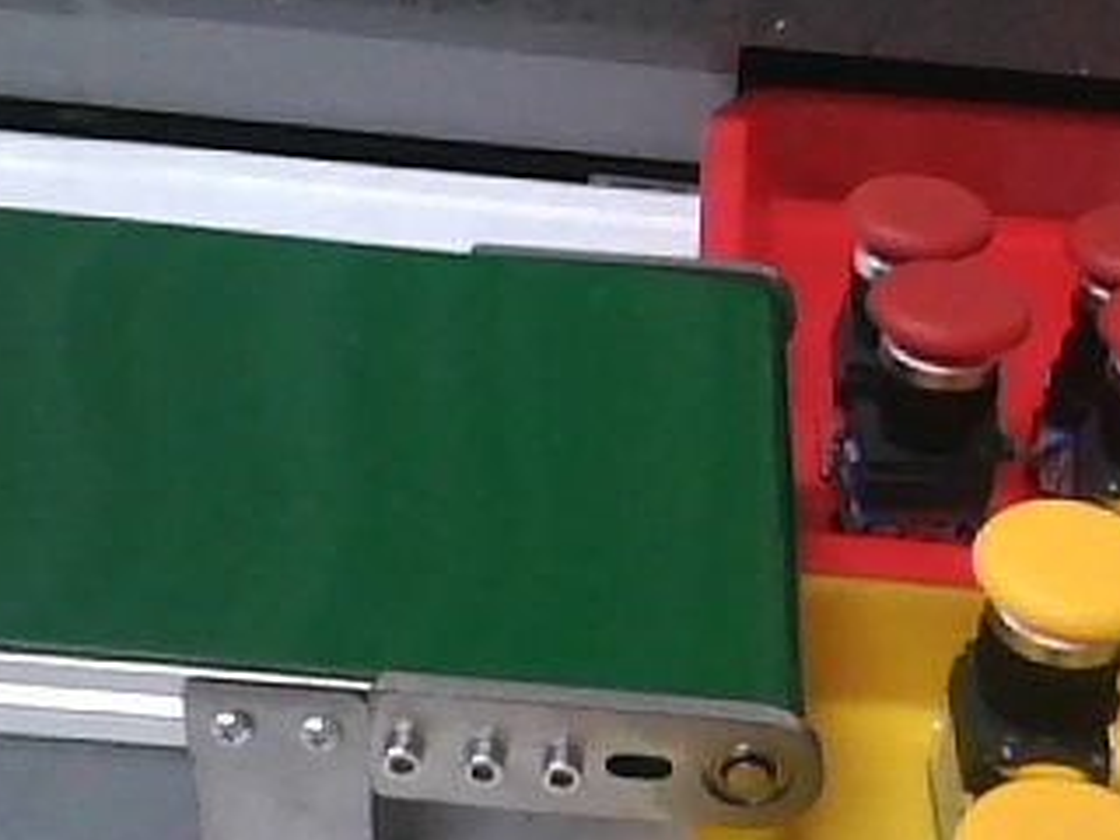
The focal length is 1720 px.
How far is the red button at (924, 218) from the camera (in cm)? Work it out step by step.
Real size: about 3.5 cm
Endpoints: (852, 218), (992, 218)
Size in pixels = 992 - 852 = 140 px
Depth = focal length * real size / size in pixels = 1720 * 3.5 / 140 = 43.0 cm
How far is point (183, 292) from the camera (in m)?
0.40
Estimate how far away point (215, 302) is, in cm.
39.3
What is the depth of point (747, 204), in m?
0.53
